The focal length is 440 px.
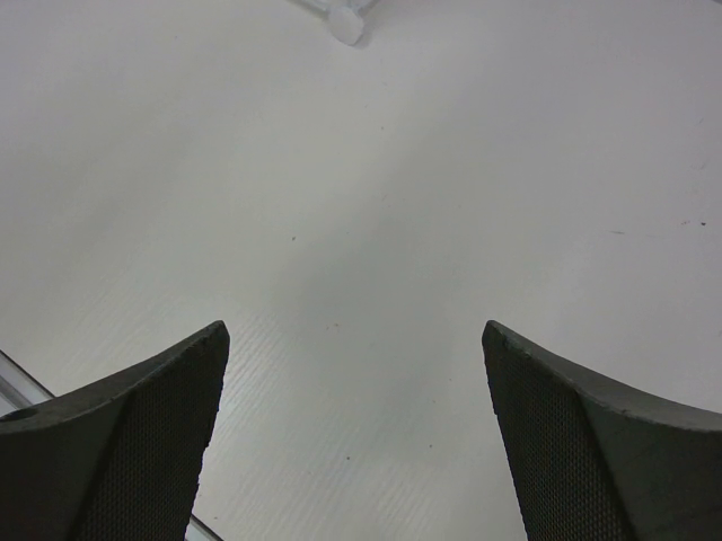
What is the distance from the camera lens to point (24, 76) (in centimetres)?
42.4

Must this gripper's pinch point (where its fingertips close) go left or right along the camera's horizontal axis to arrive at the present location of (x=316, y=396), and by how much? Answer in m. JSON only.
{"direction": "left", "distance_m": 0.030}

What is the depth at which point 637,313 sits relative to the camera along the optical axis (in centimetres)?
35.5

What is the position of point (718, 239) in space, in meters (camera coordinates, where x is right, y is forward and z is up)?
(0.313, 0.380, 0.028)

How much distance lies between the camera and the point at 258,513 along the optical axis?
0.301 metres

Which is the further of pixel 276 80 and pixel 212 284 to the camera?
pixel 276 80

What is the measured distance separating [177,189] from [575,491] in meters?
0.379

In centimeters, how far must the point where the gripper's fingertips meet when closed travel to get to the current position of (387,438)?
19.9

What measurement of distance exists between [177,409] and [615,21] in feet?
1.854

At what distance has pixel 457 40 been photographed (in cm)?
45.0

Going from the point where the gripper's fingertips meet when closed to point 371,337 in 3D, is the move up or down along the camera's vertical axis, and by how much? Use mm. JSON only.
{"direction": "down", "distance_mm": 31}

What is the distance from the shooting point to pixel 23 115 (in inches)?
16.07

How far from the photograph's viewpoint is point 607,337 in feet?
1.143

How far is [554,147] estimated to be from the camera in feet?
1.339

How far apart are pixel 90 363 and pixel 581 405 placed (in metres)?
0.354

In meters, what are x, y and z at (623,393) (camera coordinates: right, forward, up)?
(0.051, 0.085, -0.024)

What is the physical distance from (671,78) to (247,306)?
1.542 ft

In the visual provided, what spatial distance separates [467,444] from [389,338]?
0.095 m

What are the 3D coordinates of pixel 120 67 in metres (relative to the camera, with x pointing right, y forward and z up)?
(-0.235, 0.430, 0.202)

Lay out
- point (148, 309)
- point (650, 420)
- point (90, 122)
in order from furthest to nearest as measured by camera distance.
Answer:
point (90, 122), point (148, 309), point (650, 420)

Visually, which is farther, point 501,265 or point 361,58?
point 361,58

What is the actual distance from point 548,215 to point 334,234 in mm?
188

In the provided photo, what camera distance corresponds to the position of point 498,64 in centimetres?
44.1

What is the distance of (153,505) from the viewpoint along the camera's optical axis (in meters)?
0.094

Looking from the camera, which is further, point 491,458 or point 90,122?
point 90,122

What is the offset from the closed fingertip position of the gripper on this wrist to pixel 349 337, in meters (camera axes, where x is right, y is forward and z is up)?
(-0.006, 0.195, -0.031)

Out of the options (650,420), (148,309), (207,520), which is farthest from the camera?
(148,309)
